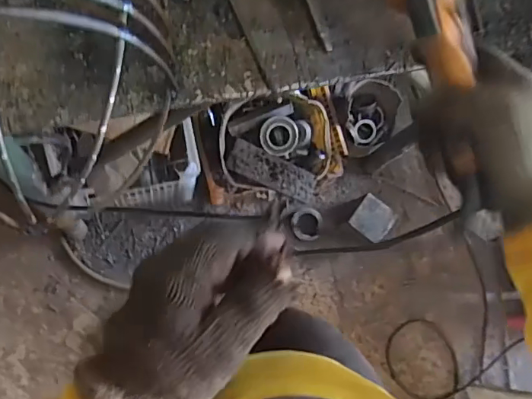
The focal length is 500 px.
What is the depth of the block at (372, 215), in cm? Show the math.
Edges: (356, 207), (390, 232)
Physical size ≈ 10.7 cm
Apparent size = √((390 − 356)² + (232 − 207)²) = 42 px
Depth = focal length × physical size / apparent size = 500 × 10.7 / 42 = 127.4 cm
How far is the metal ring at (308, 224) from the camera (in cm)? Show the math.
Edges: (306, 207), (306, 241)
Physical size ≈ 9.2 cm
Apparent size = 241 − 207 = 34 px
Depth = focal length × physical size / apparent size = 500 × 9.2 / 34 = 135.3 cm
